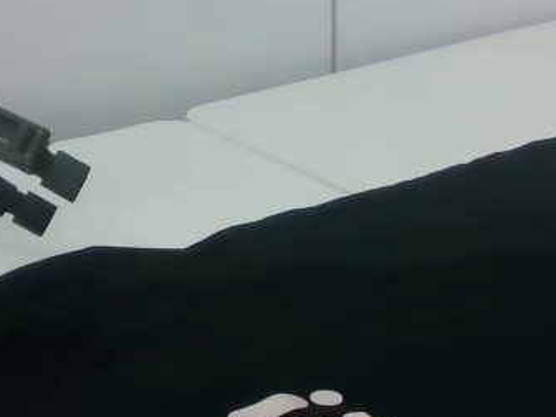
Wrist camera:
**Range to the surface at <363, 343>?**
46.6 cm

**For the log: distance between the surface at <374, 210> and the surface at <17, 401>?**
26.5 cm

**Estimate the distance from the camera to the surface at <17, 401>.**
42.4 cm

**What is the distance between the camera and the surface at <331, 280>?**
52.6 cm

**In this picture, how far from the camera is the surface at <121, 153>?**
75.4 cm

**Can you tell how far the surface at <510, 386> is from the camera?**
43.0 cm

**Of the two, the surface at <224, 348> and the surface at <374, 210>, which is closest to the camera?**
the surface at <224, 348>

